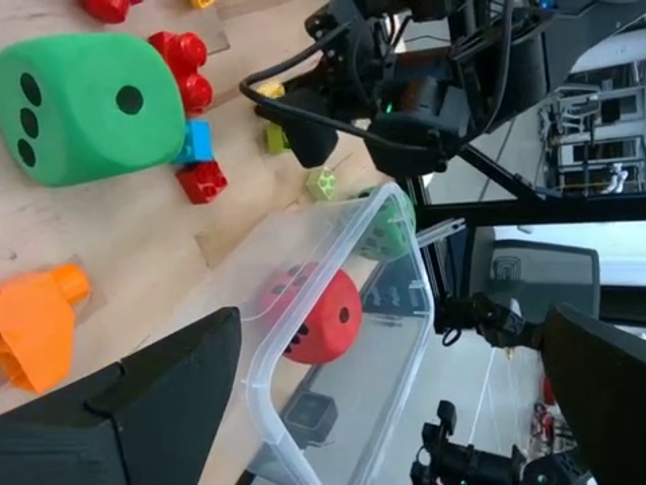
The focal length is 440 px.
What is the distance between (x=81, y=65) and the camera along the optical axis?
0.241 m

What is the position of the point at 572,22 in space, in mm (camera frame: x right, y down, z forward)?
(199, -176, 335)

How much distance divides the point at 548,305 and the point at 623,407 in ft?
7.762

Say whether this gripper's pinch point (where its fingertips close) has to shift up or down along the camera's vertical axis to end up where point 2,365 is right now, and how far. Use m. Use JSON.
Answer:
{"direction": "down", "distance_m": 0.055}

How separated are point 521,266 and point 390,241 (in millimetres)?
2181

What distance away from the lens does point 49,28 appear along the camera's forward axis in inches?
11.91

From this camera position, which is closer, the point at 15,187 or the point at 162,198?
the point at 15,187

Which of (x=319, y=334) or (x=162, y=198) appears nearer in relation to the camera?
(x=162, y=198)

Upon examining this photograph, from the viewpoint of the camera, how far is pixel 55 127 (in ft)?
0.797

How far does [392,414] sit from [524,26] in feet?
1.151

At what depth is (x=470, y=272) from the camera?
2080 millimetres

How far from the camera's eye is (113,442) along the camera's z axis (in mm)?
61

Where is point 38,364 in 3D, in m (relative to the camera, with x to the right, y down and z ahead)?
(-0.166, 0.071, 0.262)

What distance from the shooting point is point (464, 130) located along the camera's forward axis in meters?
0.336

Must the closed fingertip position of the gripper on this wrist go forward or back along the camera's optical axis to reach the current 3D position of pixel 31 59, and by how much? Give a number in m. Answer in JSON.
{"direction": "forward", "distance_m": 0.126}

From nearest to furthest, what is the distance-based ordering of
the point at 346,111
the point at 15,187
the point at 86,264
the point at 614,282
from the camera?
the point at 15,187, the point at 86,264, the point at 346,111, the point at 614,282

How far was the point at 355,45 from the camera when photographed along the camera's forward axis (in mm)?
381

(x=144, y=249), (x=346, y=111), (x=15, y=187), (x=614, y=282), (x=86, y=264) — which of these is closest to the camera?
(x=15, y=187)

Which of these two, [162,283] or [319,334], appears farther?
[319,334]

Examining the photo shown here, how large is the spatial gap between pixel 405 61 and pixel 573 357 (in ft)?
1.143

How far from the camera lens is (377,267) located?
1.601 feet

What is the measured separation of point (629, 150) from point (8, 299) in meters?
5.957

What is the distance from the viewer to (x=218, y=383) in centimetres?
9.4

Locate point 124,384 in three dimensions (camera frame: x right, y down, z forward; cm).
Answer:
(-3.0, 2.2, 6.9)

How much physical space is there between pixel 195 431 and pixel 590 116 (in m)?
5.969

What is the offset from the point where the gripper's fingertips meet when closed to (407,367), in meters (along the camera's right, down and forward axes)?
(0.070, 0.108, 0.334)

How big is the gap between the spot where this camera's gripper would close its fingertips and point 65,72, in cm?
22.6
